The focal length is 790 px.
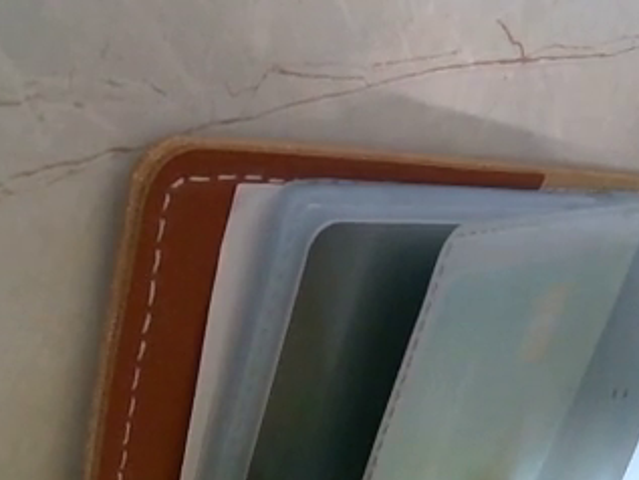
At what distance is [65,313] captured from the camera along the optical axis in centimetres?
7.2

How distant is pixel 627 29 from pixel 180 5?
70mm

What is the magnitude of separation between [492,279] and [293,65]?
0.125ft

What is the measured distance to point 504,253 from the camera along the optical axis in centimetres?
9.7

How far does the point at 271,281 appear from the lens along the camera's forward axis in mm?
80

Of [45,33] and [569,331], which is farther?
[569,331]

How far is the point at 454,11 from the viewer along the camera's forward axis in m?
0.09

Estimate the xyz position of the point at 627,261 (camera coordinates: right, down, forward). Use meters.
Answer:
(0.048, 0.003, 0.122)

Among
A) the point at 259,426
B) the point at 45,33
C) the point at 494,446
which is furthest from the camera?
the point at 494,446

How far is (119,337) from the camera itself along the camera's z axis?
7.4 cm

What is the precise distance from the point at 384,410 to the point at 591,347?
44mm

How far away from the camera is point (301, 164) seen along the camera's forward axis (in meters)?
0.08

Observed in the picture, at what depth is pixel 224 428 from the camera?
83mm

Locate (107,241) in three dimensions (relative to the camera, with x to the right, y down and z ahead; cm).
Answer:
(-1.9, 0.0, 7.2)

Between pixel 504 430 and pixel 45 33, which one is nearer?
pixel 45 33

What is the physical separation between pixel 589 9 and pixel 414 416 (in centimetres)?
5.7

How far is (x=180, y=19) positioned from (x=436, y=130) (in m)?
0.04

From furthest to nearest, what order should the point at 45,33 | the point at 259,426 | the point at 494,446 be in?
1. the point at 494,446
2. the point at 259,426
3. the point at 45,33

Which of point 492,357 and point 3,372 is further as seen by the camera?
point 492,357

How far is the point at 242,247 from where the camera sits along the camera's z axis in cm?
7.8

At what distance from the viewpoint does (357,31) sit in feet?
0.26

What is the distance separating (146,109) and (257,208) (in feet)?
0.05

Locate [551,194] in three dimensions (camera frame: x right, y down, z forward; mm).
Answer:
(32, -6, 111)
